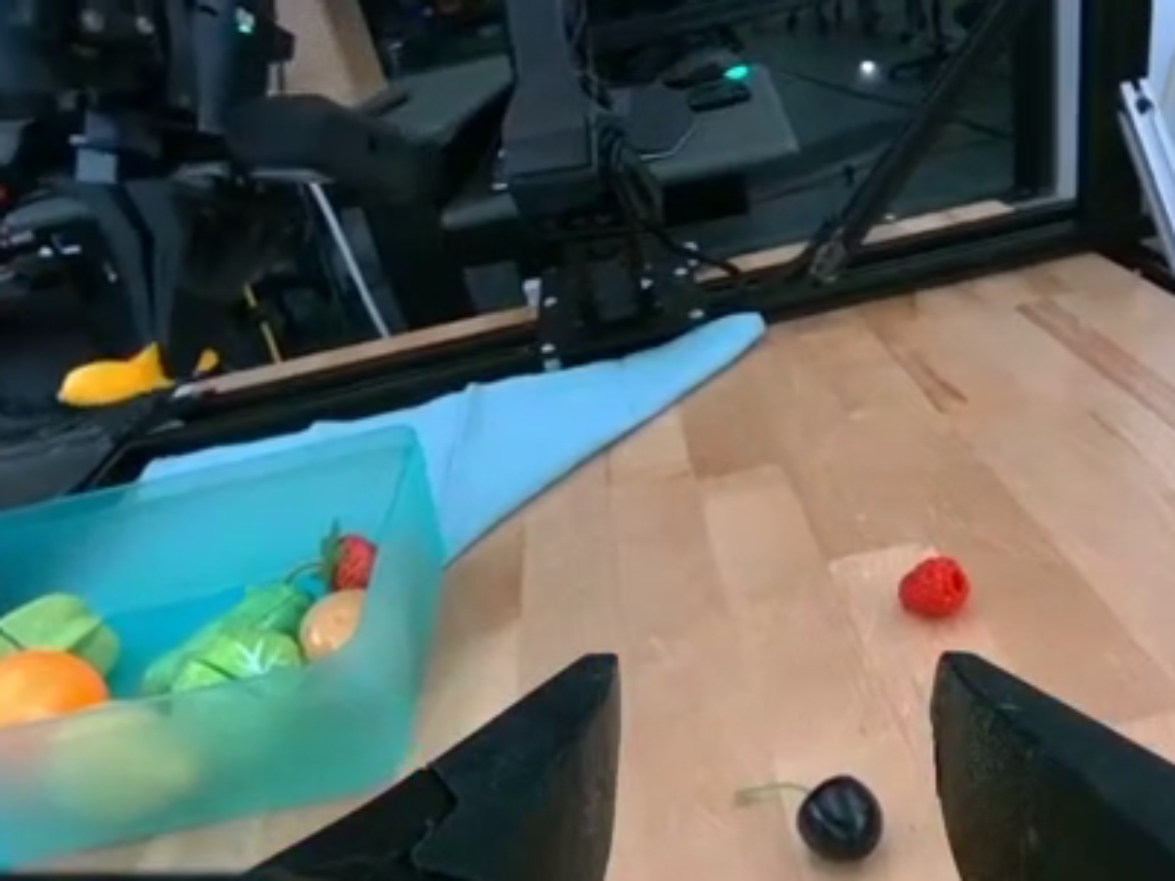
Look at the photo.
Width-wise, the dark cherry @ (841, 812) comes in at 23 mm.
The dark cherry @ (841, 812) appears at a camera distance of 279 mm.
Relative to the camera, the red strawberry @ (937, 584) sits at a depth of 365 mm.
